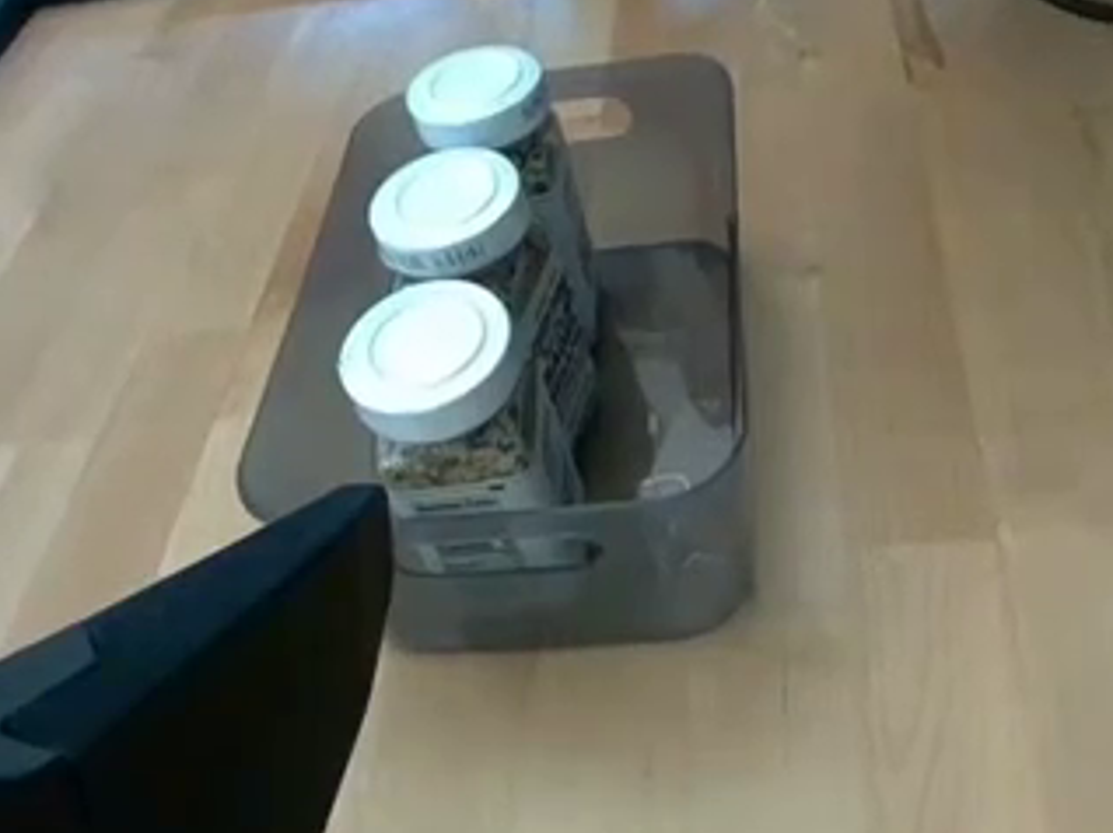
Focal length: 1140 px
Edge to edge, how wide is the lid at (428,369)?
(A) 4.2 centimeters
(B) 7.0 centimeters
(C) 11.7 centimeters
(A)
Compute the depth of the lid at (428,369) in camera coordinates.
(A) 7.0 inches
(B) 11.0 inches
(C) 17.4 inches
(B)
